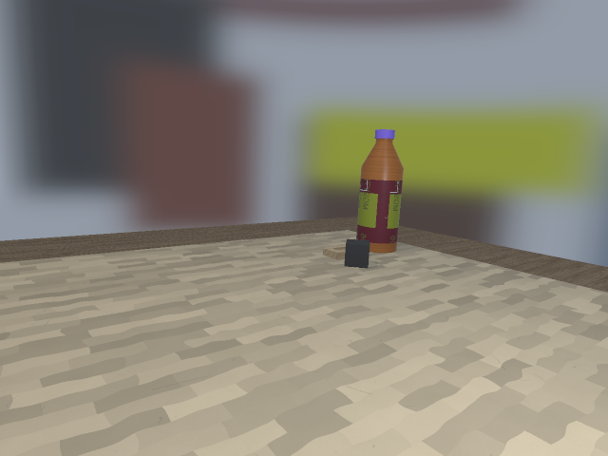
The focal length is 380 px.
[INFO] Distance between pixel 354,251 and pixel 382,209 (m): 0.113
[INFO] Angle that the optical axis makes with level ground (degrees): 10
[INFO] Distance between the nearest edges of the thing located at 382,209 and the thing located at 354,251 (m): 0.067
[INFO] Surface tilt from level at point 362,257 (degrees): 90
